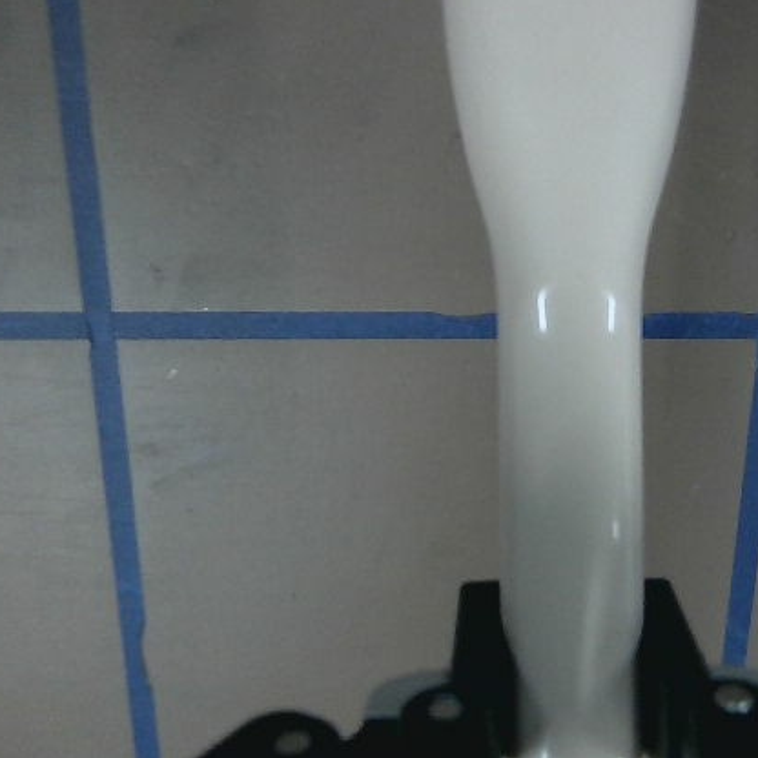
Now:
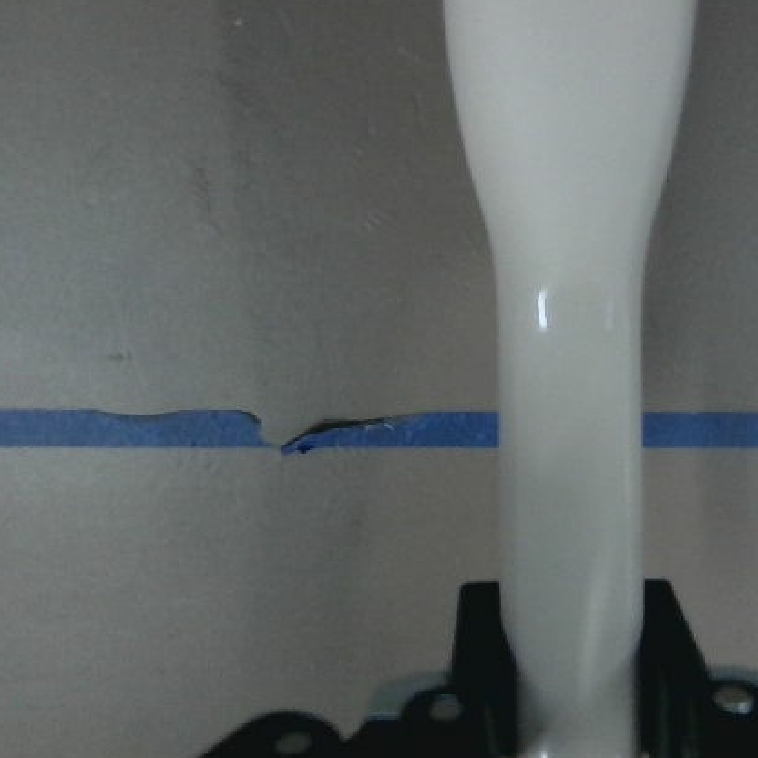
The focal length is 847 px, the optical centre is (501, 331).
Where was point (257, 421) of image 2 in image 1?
hidden
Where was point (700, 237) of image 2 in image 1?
out of view
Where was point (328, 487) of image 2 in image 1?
hidden
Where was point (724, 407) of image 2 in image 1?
out of view
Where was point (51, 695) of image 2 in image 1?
[373, 527]
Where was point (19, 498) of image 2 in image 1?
[371, 376]
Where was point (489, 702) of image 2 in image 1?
on the gripper
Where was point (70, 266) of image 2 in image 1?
[426, 211]
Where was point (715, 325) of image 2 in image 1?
out of view
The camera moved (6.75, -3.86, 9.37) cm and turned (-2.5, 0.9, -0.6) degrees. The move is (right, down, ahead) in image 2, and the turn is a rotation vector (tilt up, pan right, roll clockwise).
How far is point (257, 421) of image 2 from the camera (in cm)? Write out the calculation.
Match in image 1: hidden, so can't triangulate
Estimated depth ≈ 20.5 cm
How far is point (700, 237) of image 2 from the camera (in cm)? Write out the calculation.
Match in image 1: out of view, so can't triangulate
Estimated depth ≈ 19.5 cm
